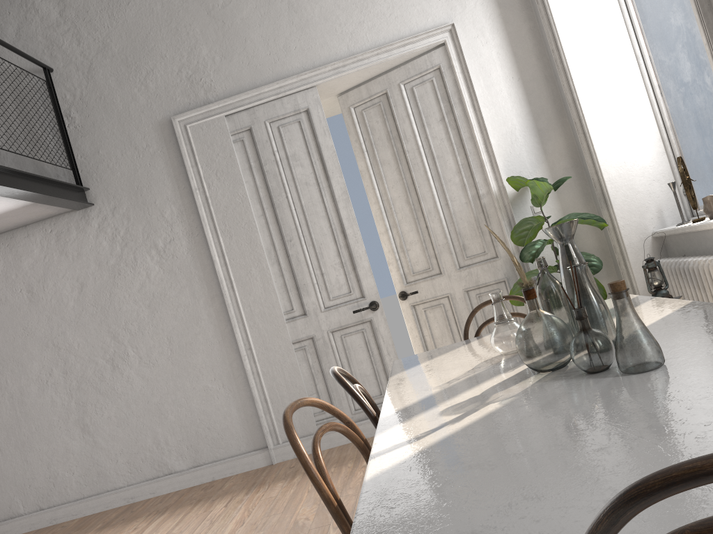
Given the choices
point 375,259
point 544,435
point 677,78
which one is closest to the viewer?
point 544,435

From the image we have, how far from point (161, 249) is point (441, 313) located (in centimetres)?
237

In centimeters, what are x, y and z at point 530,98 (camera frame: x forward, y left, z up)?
(479, -135, 135)

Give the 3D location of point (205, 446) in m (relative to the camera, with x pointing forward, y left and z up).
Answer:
(5.04, 1.23, -1.42)

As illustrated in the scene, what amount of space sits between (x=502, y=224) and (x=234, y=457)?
2.83 m

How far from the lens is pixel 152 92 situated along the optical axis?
200 inches

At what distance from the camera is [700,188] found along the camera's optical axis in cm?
411

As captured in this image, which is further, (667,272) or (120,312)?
(120,312)

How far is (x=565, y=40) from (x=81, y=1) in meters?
3.90

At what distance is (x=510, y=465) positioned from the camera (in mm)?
1067

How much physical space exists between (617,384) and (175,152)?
174 inches

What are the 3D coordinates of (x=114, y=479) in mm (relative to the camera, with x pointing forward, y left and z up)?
(5110, 2002, -1716)

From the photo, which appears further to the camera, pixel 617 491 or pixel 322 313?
pixel 322 313

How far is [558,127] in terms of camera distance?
477cm

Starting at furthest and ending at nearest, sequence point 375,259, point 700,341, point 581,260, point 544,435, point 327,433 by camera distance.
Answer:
point 375,259, point 327,433, point 581,260, point 700,341, point 544,435

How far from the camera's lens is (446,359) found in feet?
8.02

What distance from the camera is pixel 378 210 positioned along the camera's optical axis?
208 inches

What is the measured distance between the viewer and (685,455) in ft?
2.93

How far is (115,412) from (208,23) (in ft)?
10.8

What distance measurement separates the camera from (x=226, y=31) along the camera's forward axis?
16.5 ft

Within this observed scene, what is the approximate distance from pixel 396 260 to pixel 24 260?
3135 millimetres

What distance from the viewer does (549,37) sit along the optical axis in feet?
14.8

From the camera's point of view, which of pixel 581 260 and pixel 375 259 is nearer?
pixel 581 260
